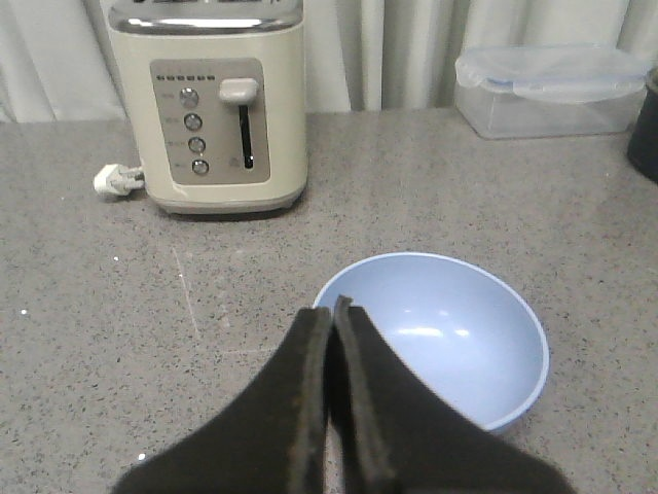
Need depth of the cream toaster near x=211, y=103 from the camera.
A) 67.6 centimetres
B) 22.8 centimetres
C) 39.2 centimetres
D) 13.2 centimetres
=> C)
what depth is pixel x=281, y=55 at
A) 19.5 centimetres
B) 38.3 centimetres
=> B)
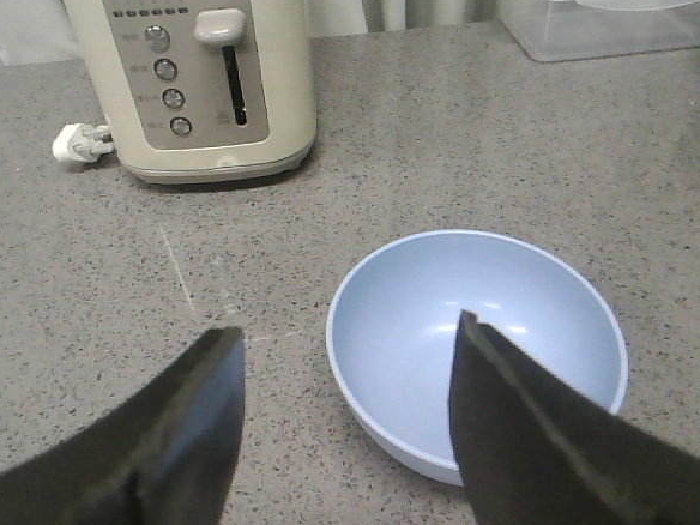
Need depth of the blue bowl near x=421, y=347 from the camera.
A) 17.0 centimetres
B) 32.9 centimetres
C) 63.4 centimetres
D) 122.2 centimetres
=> B)
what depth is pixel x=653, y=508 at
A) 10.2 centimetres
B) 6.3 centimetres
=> B)
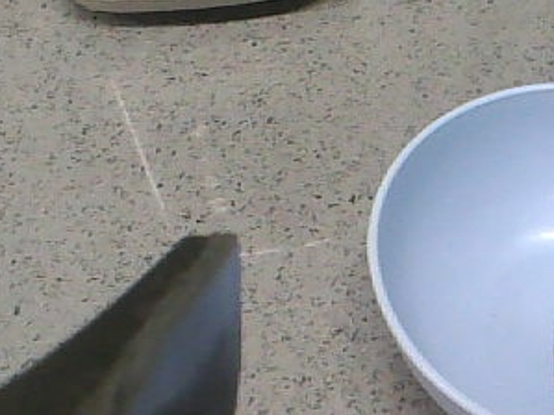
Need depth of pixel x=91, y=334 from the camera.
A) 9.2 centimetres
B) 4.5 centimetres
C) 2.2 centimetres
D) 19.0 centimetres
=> A)
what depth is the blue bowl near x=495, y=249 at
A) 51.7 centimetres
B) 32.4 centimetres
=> B)
